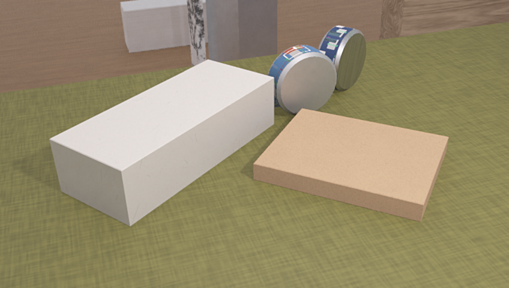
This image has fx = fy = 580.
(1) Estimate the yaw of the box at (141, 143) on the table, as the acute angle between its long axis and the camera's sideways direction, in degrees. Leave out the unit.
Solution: 54
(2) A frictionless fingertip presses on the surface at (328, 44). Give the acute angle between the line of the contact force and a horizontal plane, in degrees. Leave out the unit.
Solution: 43
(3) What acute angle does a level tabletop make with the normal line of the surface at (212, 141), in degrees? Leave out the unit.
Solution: 0
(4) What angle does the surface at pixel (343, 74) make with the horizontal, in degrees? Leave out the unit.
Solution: 90
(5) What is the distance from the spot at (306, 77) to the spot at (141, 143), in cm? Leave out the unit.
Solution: 24.1
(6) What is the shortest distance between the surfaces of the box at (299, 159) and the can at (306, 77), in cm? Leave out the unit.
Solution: 1.1
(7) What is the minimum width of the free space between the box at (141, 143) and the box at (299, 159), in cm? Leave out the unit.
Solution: 3.0
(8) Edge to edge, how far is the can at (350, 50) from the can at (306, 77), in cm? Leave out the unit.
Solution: 0.6
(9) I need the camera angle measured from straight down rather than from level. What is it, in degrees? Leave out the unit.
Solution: 59
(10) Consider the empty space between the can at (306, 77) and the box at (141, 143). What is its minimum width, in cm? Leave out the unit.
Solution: 0.6
